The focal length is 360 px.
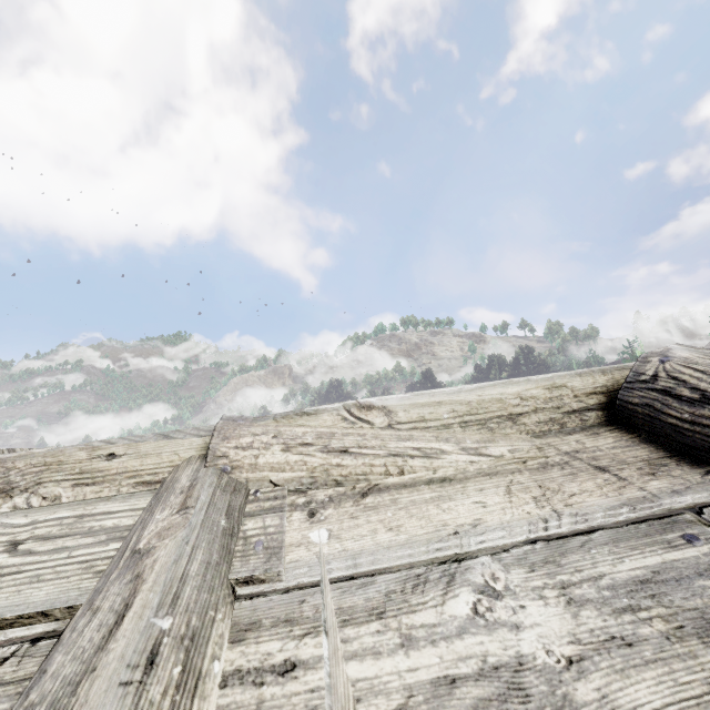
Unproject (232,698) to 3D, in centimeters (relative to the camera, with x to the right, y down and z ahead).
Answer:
(-25, 71, 73)

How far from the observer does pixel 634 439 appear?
148 cm

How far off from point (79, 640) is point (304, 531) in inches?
23.3

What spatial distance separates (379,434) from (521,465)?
22.5 inches

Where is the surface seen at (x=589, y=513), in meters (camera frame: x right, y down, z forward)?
(0.74, 0.50, 1.11)

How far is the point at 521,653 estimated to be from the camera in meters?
0.75

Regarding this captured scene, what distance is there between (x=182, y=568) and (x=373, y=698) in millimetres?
560

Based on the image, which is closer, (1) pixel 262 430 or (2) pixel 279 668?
(2) pixel 279 668

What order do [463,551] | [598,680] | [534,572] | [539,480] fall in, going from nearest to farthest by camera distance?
[598,680]
[534,572]
[463,551]
[539,480]

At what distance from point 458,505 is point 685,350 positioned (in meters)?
1.25

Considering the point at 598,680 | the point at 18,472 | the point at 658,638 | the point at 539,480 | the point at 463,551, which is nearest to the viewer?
the point at 598,680

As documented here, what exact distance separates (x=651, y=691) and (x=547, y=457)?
2.70 feet

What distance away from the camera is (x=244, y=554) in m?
1.07

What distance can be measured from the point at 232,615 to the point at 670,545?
1.19 meters

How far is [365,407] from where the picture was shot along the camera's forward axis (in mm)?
1601

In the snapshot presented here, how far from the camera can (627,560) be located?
94cm

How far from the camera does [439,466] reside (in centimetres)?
144

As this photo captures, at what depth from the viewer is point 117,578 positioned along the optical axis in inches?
36.8

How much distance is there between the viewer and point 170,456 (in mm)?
1509

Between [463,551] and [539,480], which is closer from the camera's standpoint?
[463,551]

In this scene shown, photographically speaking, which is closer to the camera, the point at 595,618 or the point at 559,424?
the point at 595,618

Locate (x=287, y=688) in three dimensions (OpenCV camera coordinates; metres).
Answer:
(-0.14, 0.69, 0.74)

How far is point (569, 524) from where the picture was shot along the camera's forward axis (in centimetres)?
108
